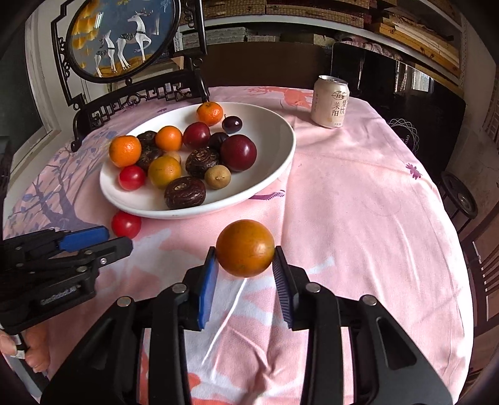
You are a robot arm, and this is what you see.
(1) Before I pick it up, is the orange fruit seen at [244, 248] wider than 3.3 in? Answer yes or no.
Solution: No.
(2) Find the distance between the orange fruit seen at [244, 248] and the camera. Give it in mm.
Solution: Looks like 104 mm.
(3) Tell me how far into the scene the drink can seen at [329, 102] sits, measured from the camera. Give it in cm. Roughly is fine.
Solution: About 27 cm from the camera.
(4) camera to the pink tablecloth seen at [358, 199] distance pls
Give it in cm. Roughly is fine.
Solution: Looks like 19 cm.
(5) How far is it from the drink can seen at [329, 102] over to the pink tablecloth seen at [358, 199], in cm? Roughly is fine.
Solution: About 18 cm.
